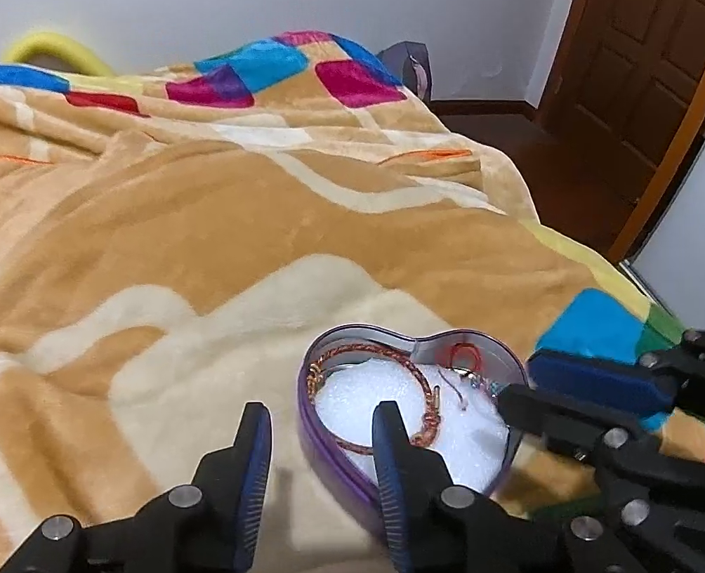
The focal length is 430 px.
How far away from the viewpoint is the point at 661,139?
1.359 m

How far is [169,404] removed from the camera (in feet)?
0.593

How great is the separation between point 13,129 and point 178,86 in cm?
27.6

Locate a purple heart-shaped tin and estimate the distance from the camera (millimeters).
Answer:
(322, 452), 158 millimeters

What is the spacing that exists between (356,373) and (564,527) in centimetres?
13.5

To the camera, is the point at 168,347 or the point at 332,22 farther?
the point at 332,22

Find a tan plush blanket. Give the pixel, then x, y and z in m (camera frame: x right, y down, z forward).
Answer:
(182, 220), at (-0.097, -0.039, 0.233)

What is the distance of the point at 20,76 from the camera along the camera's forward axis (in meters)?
0.404

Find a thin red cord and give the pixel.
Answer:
[465,355]

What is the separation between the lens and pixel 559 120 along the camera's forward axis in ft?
6.028

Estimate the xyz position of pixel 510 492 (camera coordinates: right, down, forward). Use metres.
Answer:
(0.072, 0.091, 0.169)

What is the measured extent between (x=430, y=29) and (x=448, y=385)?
165.9 cm

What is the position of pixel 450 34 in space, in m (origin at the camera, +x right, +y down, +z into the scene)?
(0.411, -1.022, 1.511)

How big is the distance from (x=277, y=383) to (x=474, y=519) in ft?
0.478

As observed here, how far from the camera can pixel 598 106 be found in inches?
63.16

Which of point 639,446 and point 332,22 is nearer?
point 639,446

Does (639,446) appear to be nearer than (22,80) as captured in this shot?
Yes

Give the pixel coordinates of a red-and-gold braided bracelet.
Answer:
[430,421]

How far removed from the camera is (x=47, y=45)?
826 millimetres

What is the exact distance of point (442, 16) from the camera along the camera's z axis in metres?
1.427

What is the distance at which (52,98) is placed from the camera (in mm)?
378
